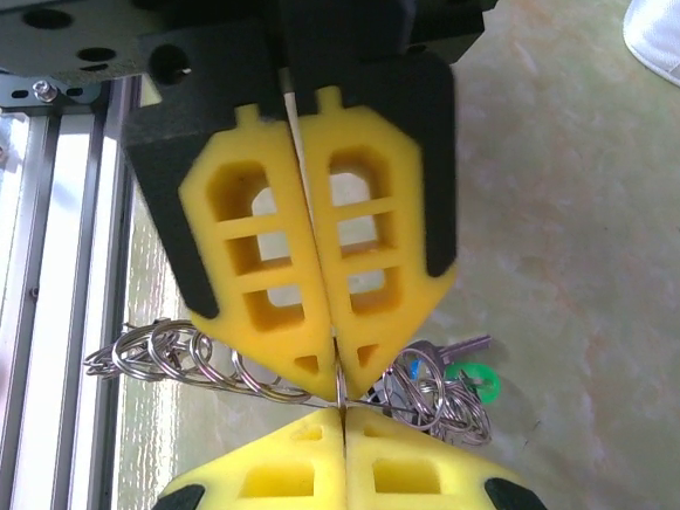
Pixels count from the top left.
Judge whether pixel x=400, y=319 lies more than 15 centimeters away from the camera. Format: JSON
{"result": false}
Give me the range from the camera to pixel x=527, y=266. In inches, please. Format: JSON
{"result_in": 10.9}
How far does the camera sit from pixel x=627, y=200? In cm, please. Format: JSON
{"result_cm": 29.2}
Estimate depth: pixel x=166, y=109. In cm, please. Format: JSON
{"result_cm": 7.0}
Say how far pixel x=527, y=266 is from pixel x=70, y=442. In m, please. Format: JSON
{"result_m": 0.277}
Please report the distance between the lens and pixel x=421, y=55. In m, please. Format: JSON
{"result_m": 0.069}
